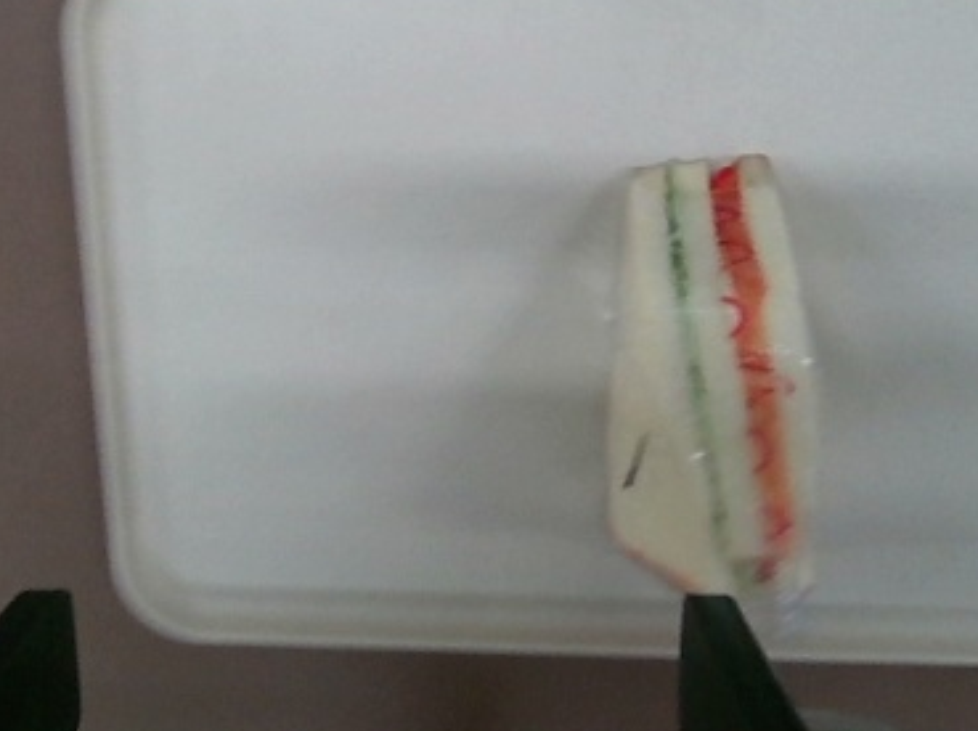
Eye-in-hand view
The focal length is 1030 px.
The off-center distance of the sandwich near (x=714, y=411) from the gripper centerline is 9 centimetres to the right.
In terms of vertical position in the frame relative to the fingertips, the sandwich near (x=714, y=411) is further up.
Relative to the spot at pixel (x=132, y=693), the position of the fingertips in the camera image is higher.
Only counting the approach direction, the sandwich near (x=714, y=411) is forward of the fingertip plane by 14 centimetres.
